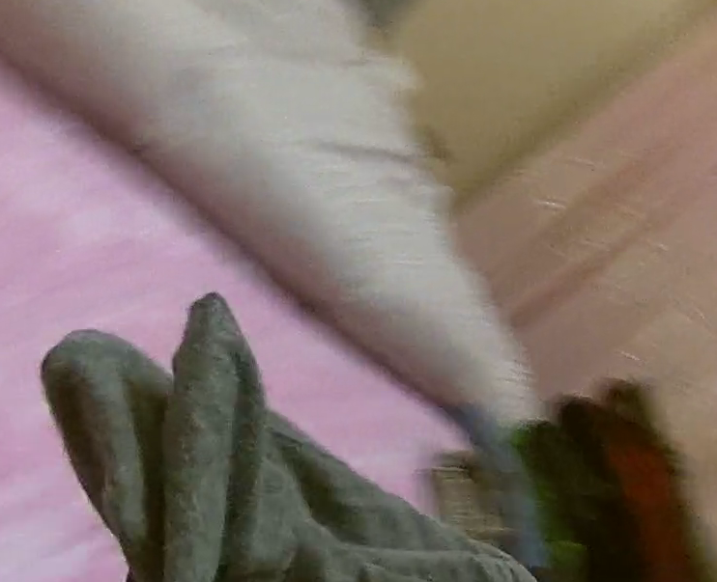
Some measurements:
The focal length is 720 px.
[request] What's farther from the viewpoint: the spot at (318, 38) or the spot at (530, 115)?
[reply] The spot at (530, 115).
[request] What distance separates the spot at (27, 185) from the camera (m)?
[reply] 0.48 meters.
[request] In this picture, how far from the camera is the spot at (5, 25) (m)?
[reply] 0.51 meters.
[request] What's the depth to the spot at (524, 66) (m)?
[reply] 2.08 meters.
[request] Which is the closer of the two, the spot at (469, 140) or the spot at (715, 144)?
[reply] The spot at (715, 144).
